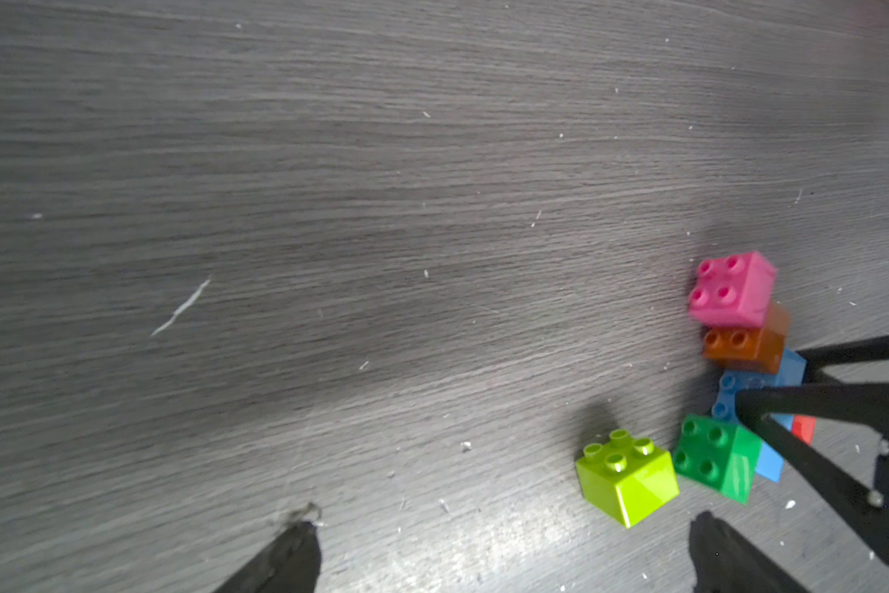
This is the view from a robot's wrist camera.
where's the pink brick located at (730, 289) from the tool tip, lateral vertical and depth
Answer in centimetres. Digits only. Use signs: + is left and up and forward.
(-11.5, 1.3, 12.1)
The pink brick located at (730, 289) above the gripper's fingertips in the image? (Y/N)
Y.
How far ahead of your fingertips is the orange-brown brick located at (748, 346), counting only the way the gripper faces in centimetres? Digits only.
11.1
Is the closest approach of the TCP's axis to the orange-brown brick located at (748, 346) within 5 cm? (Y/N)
N.
